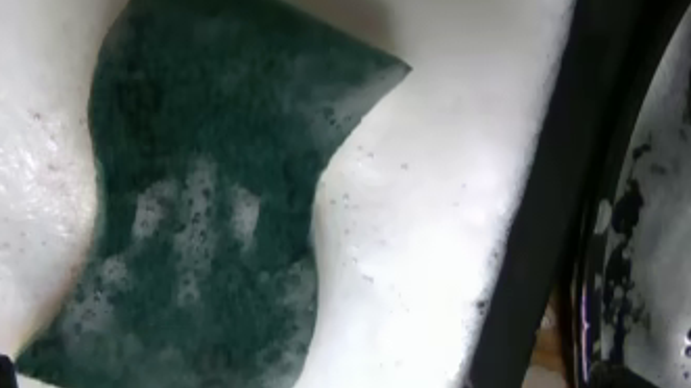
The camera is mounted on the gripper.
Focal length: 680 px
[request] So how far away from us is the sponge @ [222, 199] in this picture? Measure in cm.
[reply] Its depth is about 17.2 cm.
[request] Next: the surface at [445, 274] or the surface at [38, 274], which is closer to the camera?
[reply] The nearer one is the surface at [38, 274].
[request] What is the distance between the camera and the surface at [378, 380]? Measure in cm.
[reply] Roughly 21.0 cm from the viewpoint.
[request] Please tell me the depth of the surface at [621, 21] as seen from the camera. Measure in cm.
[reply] Around 20.6 cm.
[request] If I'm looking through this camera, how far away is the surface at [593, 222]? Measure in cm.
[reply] The camera is 21.4 cm from the surface at [593, 222].
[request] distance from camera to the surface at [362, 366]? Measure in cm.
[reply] It's about 20.8 cm away.
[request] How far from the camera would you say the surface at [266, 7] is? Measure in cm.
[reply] Somewhere near 16.8 cm.
